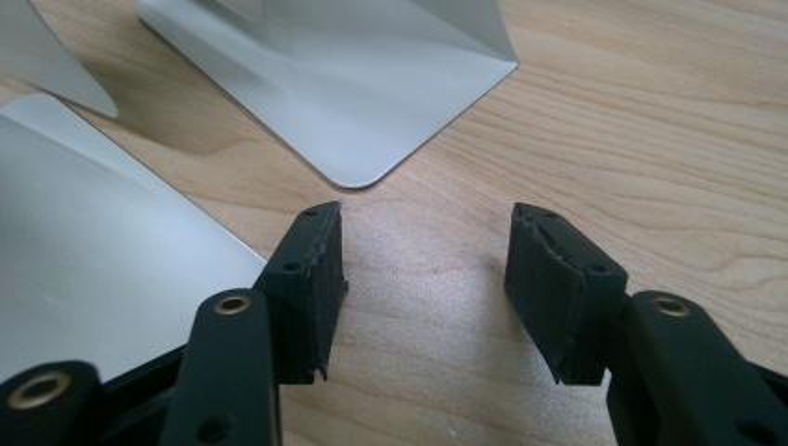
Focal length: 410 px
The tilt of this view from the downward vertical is 29°.
